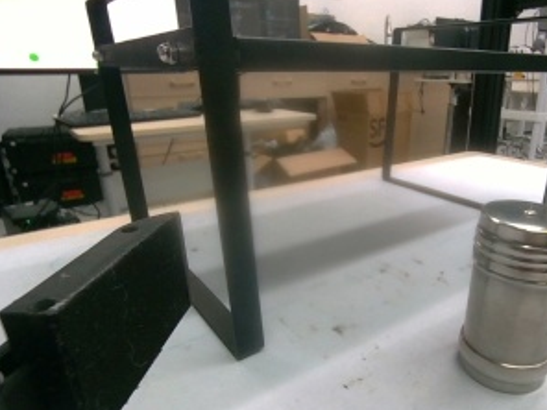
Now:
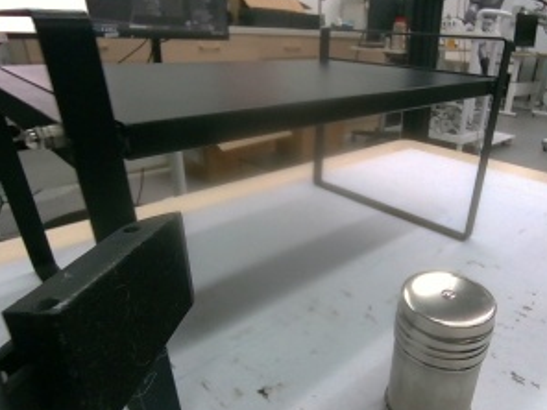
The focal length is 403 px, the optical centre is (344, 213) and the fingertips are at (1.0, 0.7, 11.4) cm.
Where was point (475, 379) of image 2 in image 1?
out of view
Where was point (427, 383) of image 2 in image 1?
[509, 300]
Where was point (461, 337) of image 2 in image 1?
[545, 243]
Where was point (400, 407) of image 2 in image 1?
[478, 336]
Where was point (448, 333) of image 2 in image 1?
[531, 239]
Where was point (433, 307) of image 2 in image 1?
[515, 218]
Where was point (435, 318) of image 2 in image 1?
[518, 225]
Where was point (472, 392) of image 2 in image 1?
out of view
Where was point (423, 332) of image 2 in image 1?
[506, 242]
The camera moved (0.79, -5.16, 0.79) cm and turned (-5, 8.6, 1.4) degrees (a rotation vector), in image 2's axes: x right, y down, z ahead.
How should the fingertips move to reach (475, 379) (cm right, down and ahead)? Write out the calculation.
In image 1: out of view, so can't triangulate
Depth by eye ≈ 17.2 cm
Right of the camera ≈ 5.7 cm
Down from the camera ≈ 7.2 cm
Offset = (right, down, depth) − fingertips = (5.7, 7.2, 17.2) − (1.0, 0.7, 11.4) = (4.7, 6.5, 5.8) cm
Would the fingertips close on that exact spot? no
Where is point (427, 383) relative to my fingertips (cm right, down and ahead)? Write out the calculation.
In image 1: (509, 300)
Lens distortion: small
Without the rotation = (509, 300) rotated by (5, -8.6, -1.4) degrees = (442, 257)
Shift in y = 257 − 383 = -126 px
Pixels from centre = 257 − 213 = 44 px
Depth = (focal length × move down − pixels from centre × move ahead) ÷ shift = (403 × (-5.16) − 44 × 0.79) ÷ (-126) = (-2079.48 − 34.76) ÷ (-126) = -2114.24 ÷ (-126) = 16.8 cm
Right of the camera = (x − centre x) × depth ÷ focal length = (427 − 344) × 16.8 ÷ 403 = 3.5 cm
Down from the camera = (y − centre y) × depth ÷ focal length = (383 − 213) × 16.8 ÷ 403 = 7.1 cm
Offset = (right, down, depth) − fingertips = (3.5, 7.1, 16.8) − (1.0, 0.7, 11.4) = (2.5, 6.4, 5.4) cm
Would the fingertips close on that exact spot? no
